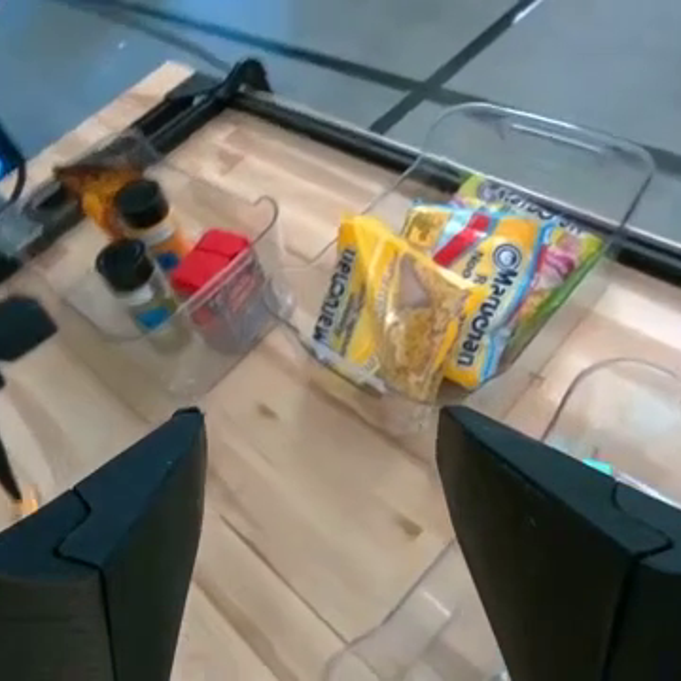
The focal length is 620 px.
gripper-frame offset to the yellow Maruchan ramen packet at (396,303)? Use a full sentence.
In the end effector's own frame, reaching the yellow Maruchan ramen packet at (396,303) takes a move of 6.7 centimeters right, 6.7 centimeters down and 29.3 centimeters forward.

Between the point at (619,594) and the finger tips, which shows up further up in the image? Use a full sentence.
The finger tips are further up in the image.

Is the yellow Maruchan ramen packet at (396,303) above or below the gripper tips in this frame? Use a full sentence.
In the frame, the yellow Maruchan ramen packet at (396,303) is above the gripper tips.

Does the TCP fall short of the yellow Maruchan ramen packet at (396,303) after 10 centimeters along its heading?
yes

